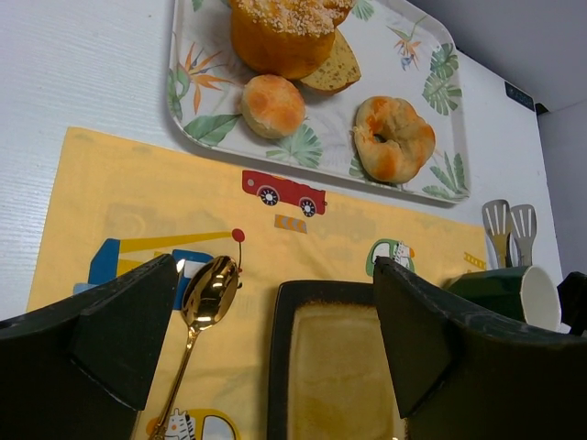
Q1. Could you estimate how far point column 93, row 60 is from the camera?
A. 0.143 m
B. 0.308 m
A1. B. 0.308 m

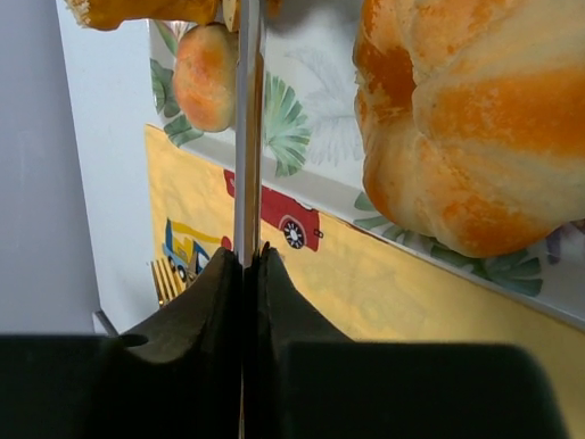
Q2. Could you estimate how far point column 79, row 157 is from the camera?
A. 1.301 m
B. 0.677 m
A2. B. 0.677 m

